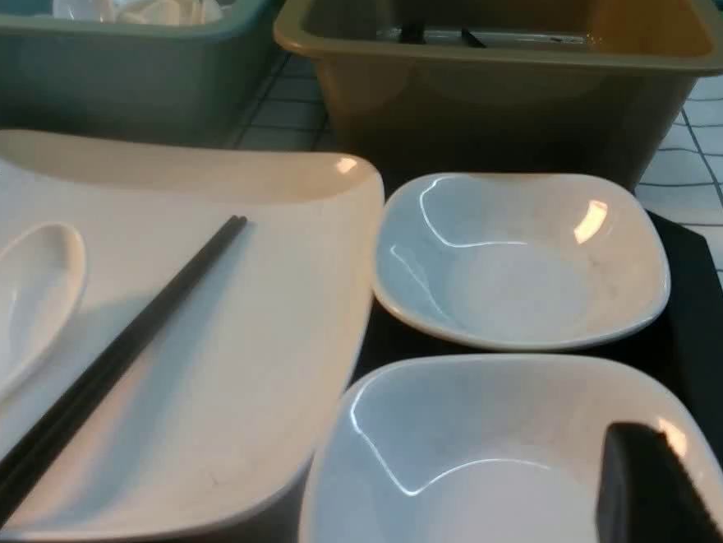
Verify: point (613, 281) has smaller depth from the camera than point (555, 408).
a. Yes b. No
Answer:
b. No
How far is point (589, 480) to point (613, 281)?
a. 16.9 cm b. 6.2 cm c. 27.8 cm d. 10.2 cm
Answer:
d. 10.2 cm
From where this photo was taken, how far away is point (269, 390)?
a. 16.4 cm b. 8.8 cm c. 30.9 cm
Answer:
c. 30.9 cm
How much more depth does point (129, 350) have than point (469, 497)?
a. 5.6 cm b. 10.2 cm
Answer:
a. 5.6 cm
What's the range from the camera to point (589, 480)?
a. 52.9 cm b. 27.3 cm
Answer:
b. 27.3 cm
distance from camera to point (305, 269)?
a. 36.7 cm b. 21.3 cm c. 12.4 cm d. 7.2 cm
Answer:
a. 36.7 cm
